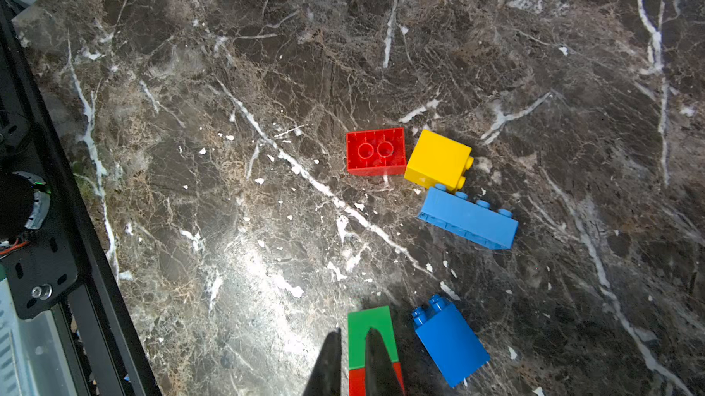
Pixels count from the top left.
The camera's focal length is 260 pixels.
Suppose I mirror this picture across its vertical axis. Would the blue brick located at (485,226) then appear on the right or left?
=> left
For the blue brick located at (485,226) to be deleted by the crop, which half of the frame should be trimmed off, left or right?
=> right
